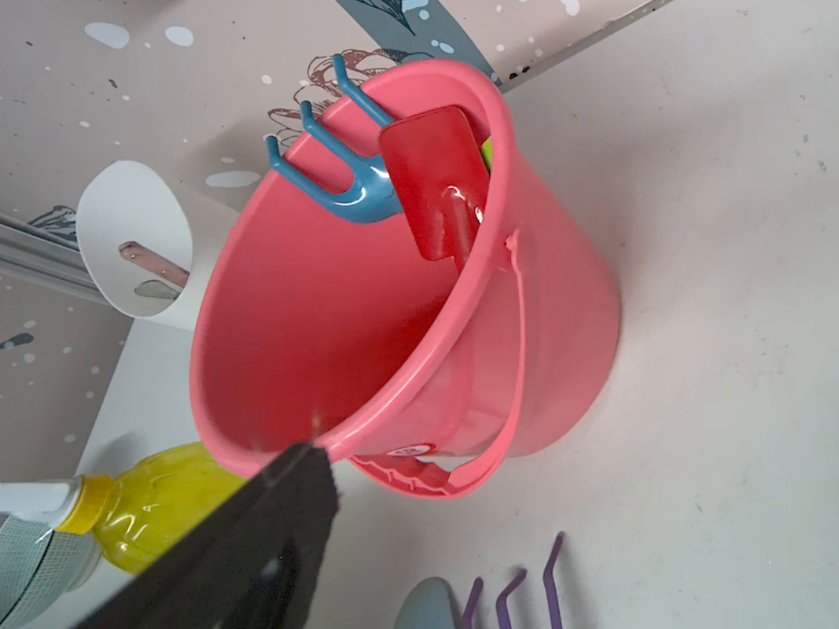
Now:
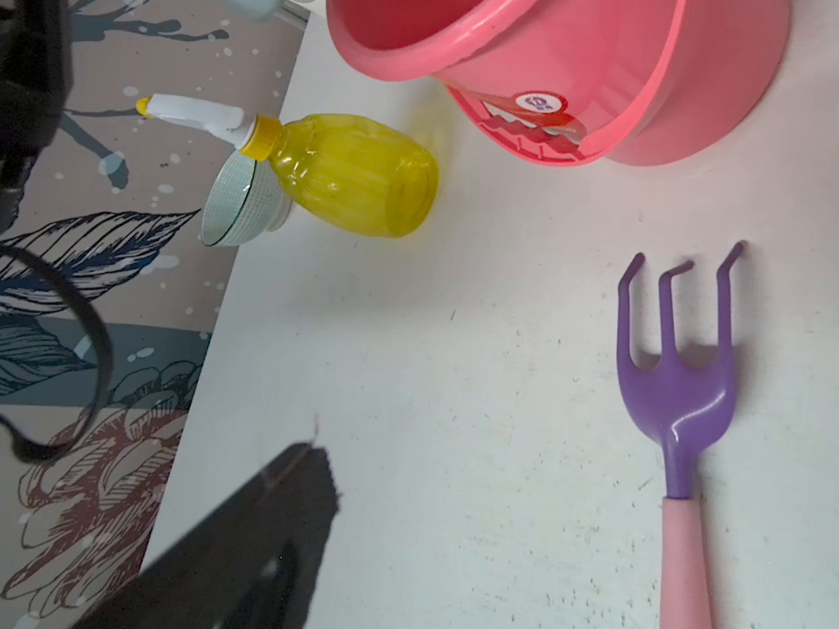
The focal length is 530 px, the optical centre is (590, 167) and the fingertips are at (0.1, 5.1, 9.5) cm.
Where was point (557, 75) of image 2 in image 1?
[423, 432]
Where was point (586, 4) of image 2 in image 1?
[444, 383]
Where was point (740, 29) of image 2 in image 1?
[578, 340]
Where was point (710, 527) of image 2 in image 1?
out of view
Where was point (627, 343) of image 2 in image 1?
out of view
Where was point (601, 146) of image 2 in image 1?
[470, 479]
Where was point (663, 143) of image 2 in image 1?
[531, 438]
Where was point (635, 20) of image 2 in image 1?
[485, 377]
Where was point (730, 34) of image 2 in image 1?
[570, 348]
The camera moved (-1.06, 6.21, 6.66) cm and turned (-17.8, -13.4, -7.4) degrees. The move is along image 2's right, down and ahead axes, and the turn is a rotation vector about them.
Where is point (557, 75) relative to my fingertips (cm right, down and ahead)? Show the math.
In image 1: (423, 432)
Lens distortion: small, but non-square pixels can throw off triangulation
Depth by eye: about 21.9 cm
Right of the camera: about -1.4 cm
Down from the camera: about -3.5 cm
Offset = (right, down, depth) - fingertips = (-1.4, -3.5, 21.9) - (0.1, 5.1, 9.5) = (-1.5, -8.6, 12.4) cm
If I closed now, would that point be between the fingertips? no
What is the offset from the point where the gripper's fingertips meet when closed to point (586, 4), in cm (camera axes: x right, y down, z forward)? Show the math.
In image 1: (444, 383)
Lens distortion: small, but non-square pixels can throw off triangulation
Depth by eye: about 19.1 cm
Right of the camera: about -0.1 cm
Down from the camera: about -5.5 cm
Offset = (right, down, depth) - fingertips = (-0.1, -5.5, 19.1) - (0.1, 5.1, 9.5) = (-0.2, -10.6, 9.6) cm
If I closed now, would that point be between the fingertips? no
